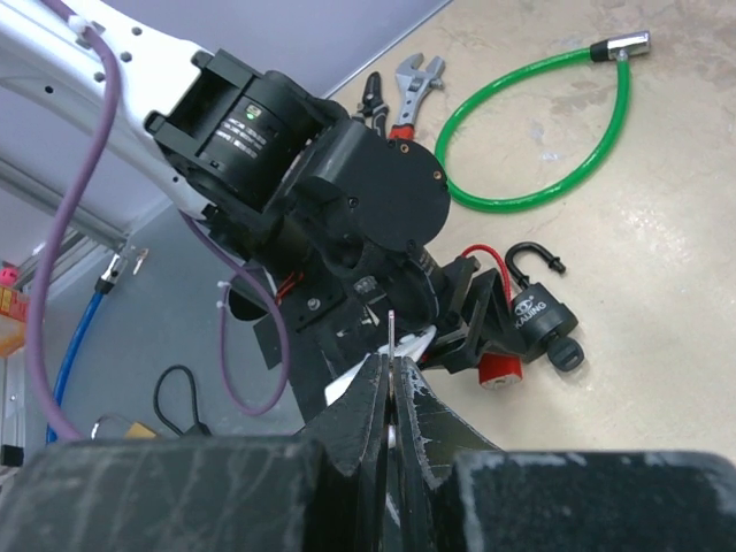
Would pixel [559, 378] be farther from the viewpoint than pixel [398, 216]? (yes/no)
Yes.
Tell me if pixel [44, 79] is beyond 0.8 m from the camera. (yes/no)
No.
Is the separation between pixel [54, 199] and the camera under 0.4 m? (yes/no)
No.
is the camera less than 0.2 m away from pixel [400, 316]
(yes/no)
No.
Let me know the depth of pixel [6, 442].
0.709 m.
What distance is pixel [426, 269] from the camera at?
0.319 m.
